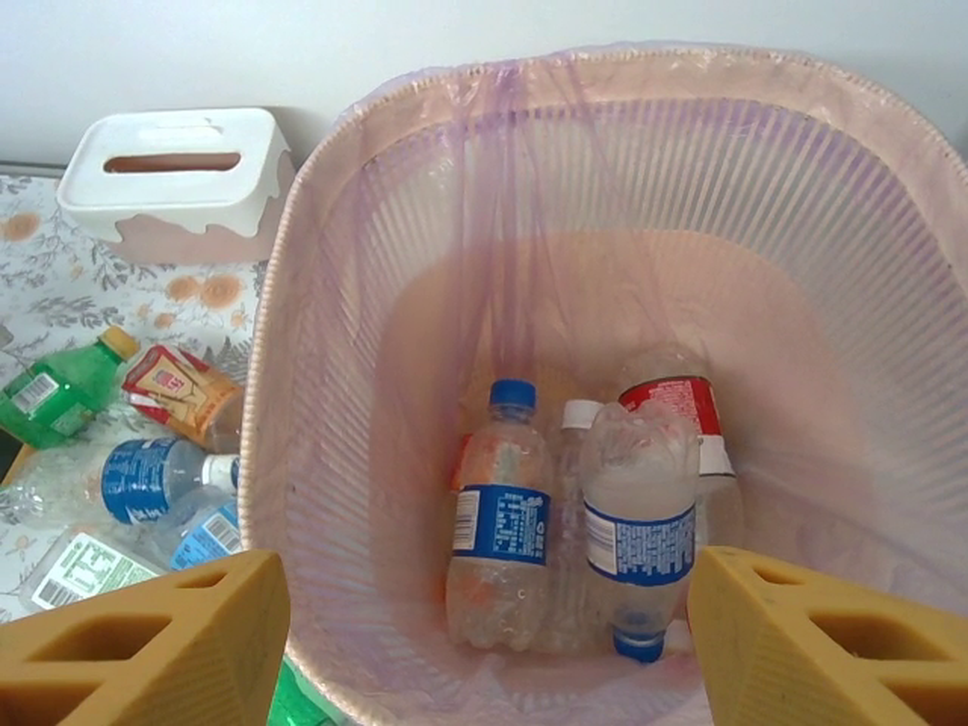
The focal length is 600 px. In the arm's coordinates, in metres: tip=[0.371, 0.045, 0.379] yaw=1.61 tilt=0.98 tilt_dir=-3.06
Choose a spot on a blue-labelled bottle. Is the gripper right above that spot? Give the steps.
Blue-labelled bottle: pixel (498, 515)
Going straight down, the gripper lands at: (522, 660)
Gap right in the image ≈ -0.011 m
Gap up in the image ≈ 0.075 m
Image right, in the arm's axes = (cos(yaw), sin(yaw)) = (cos(1.61), sin(1.61)) = (-0.039, 0.999)
Image up, in the arm's axes = (-sin(yaw), cos(yaw)) = (-0.999, -0.039)
Move = gap right × image right + gap up × image up = -0.011 × (-0.039, 0.999) + 0.075 × (-0.999, -0.039) = (-0.074, -0.014) m
Target = tip + move = (0.371, 0.045) + (-0.074, -0.014) = (0.297, 0.031) m
Length of the move = √((-0.074)² + (-0.014)²) = 0.075 m
Lined up (within 0.02 m)? 0.075 ≥ 0.02, so no
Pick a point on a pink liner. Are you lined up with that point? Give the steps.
Pink liner: pixel (377, 301)
Going straight down, the gripper lands at: (522, 660)
Gap right in the image ≈ -0.059 m
Gap up in the image ≈ 0.145 m
Image right, in the arm's axes = (cos(yaw), sin(yaw)) = (cos(1.61), sin(1.61)) = (-0.039, 0.999)
Image up, in the arm's axes = (-sin(yaw), cos(yaw)) = (-0.999, -0.039)
Move = gap right × image right + gap up × image up = -0.059 × (-0.039, 0.999) + 0.145 × (-0.999, -0.039) = (-0.143, -0.065) m
Target = tip + move = (0.371, 0.045) + (-0.143, -0.065) = (0.228, -0.020) m
Length of the move = √((-0.143)² + (-0.065)²) = 0.157 m
Lined up (within 0.02 m)? 0.157 ≥ 0.02, so no
